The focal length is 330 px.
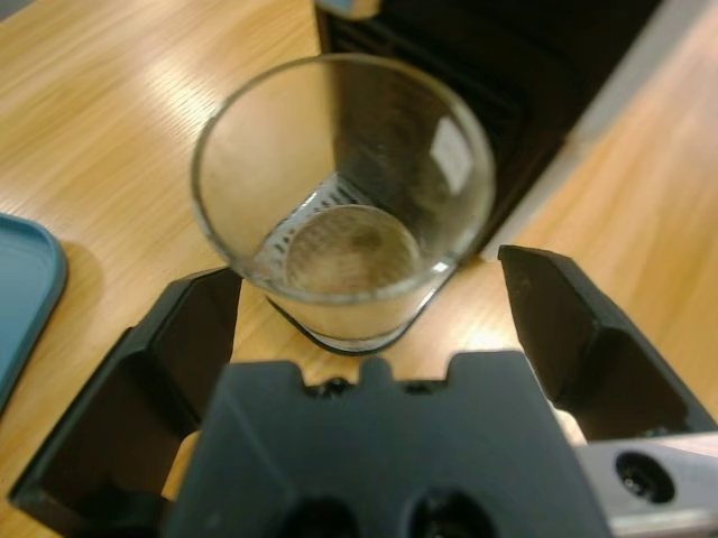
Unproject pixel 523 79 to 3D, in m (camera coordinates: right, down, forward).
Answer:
(0.037, -0.050, 0.078)

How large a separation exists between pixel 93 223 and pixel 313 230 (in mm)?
134

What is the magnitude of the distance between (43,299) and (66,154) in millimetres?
102

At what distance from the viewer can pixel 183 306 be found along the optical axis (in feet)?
0.275

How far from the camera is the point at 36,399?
15.8cm

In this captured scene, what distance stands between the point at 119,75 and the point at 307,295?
26.7 centimetres

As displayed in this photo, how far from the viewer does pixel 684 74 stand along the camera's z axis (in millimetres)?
251

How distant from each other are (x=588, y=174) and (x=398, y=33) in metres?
0.186

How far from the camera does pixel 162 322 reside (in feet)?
0.253

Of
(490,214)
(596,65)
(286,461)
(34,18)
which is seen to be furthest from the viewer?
(34,18)

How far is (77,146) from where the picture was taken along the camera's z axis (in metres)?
0.207

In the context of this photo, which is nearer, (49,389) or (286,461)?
(286,461)

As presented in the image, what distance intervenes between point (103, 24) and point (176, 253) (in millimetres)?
215

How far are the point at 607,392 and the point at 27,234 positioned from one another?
0.269 m

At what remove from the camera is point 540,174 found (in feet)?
0.358

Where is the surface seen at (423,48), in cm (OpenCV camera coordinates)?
(1.5, -6.3, 8.6)

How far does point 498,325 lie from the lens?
18.0cm

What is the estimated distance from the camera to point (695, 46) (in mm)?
264

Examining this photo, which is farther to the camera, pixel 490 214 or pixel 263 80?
pixel 490 214

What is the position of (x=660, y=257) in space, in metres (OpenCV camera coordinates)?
(0.175, -0.020, 0.196)

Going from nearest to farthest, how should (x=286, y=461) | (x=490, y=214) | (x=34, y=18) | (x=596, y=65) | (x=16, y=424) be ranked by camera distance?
1. (x=286, y=461)
2. (x=596, y=65)
3. (x=490, y=214)
4. (x=16, y=424)
5. (x=34, y=18)

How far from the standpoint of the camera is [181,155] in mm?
207

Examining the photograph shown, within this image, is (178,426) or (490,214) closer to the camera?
(178,426)
